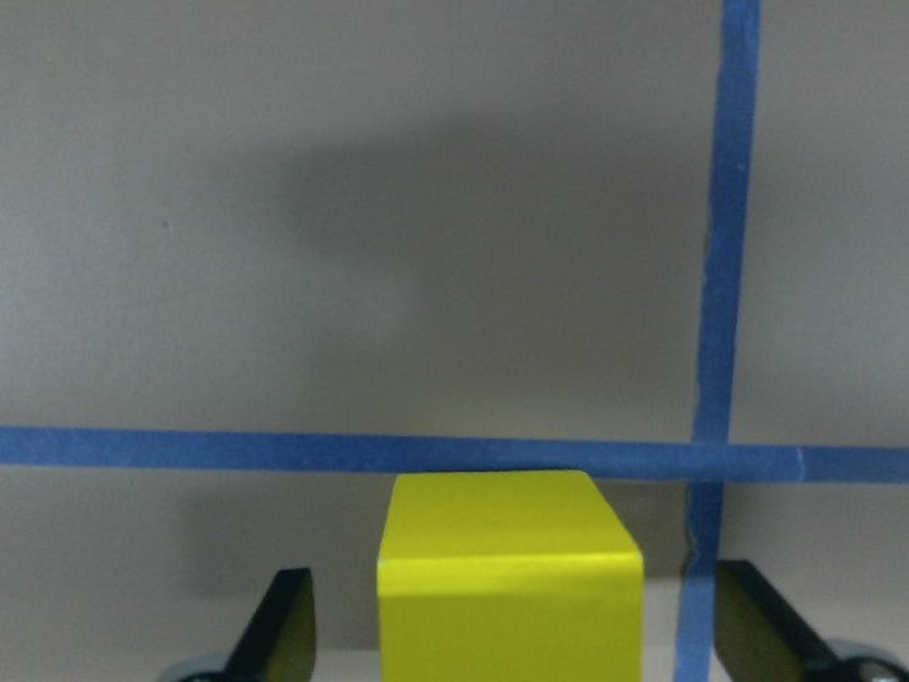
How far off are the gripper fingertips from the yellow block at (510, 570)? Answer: approx. 4.5 cm
